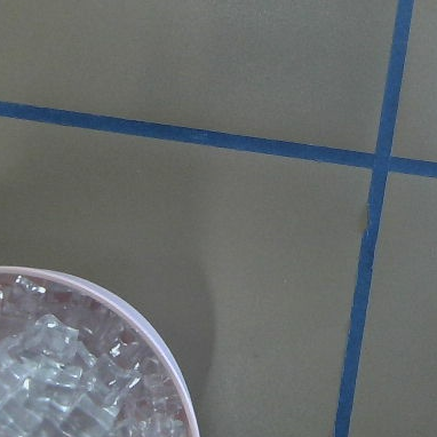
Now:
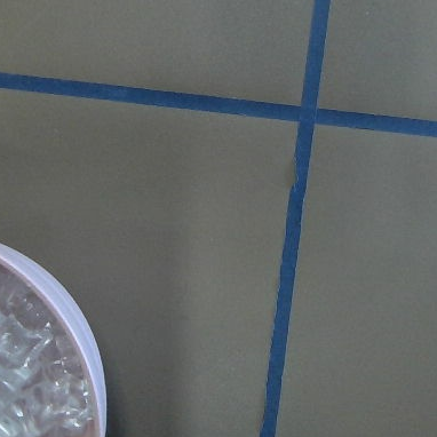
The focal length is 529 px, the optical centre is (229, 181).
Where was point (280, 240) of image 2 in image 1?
[352, 283]
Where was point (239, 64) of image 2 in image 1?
[317, 112]
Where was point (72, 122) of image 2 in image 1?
[154, 164]
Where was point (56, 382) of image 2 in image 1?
[143, 421]
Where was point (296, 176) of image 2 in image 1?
[369, 221]
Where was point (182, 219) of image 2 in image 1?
[257, 259]
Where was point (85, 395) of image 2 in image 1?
[172, 433]
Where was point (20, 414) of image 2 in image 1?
out of view
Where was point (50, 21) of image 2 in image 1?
[136, 66]
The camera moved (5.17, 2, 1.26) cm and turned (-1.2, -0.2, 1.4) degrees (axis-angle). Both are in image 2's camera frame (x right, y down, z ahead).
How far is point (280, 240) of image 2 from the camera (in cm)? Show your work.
Match in image 1: (352, 283)
Lens distortion: small
Corrected for the turn = (352, 283) rotated by (1.2, 0.2, -1.4) degrees = (356, 269)
Parallax in x = 356 − 280 = 76 px
Pixels from centre = 356 − 229 = 127 px
Depth = (focal length × move right − pixels from centre × move ahead) / parallax = (529 × 5.17 − 127 × 1.26) / 76 = (2734.93 − 160.02) / 76 = 2574.91 / 76 = 33.9 cm
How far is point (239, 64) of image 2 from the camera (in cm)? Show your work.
Match in image 1: (317, 112)
Lens distortion: small
Corrected for the turn = (317, 112) rotated by (1.2, 0.2, -1.4) degrees = (317, 98)
Parallax in x = 317 − 239 = 78 px
Pixels from centre = 317 − 229 = 88 px
Depth = (focal length × move right − pixels from centre × move ahead) / parallax = (529 × 5.17 − 88 × 1.26) / 78 = (2734.93 − 110.88) / 78 = 2624.05 / 78 = 33.6 cm
